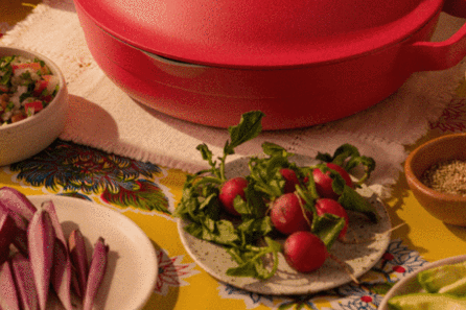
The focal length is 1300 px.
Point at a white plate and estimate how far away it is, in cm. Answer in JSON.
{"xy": [284, 271], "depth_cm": 80.2}
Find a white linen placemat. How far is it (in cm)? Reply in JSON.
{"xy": [184, 137], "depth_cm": 92.4}
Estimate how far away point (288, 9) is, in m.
0.868
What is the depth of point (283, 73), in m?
0.861
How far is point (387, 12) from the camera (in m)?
0.891
